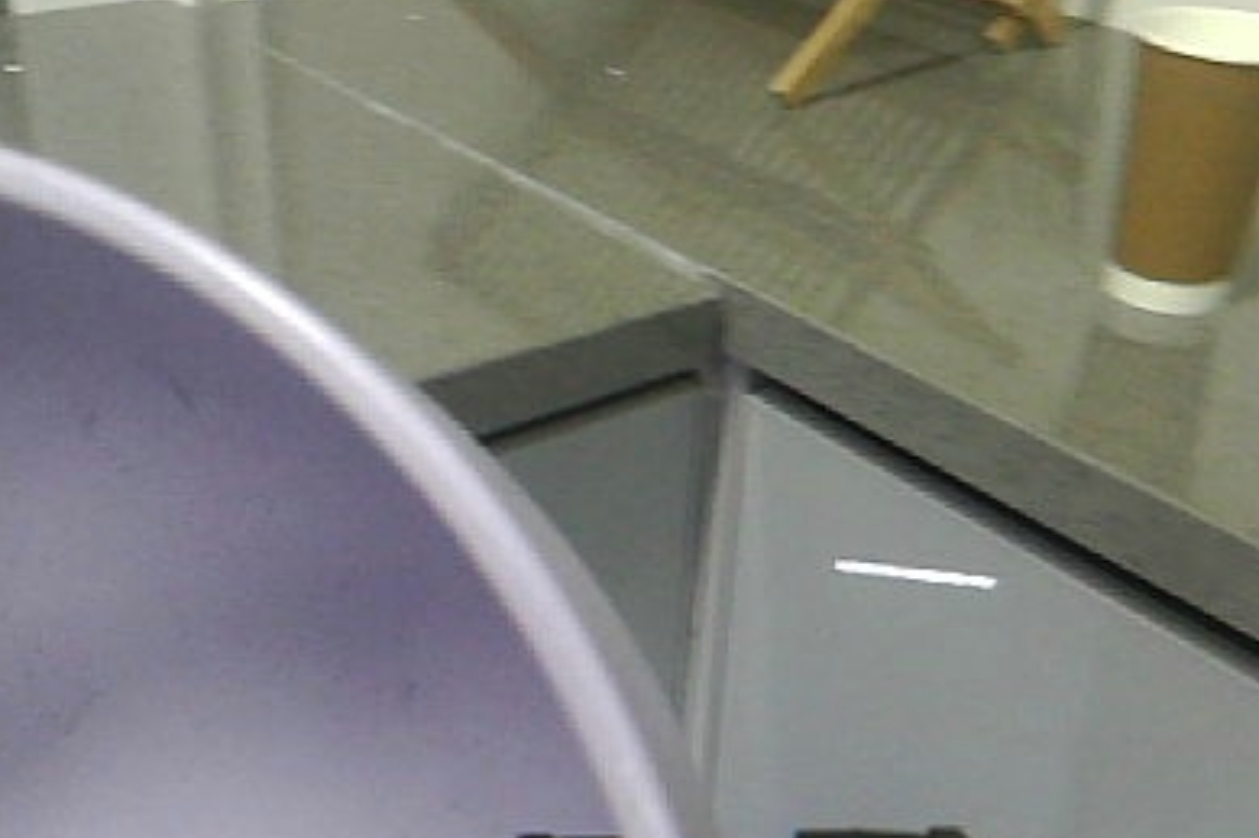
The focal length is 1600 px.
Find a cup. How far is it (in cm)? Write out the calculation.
Pixel: (1225, 72)
Edge pixels: (1194, 314), (1229, 12)
Size in the image = √((1229 - 1194)² + (314 - 12)²) = 304 px
Real size ≈ 15.5 cm
Distance from the camera = focal length × real size / size in the image = 1600 × 15.5 / 304 = 81.6 cm
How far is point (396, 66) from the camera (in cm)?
109.5
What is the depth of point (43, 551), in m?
0.149
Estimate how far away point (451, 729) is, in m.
0.140
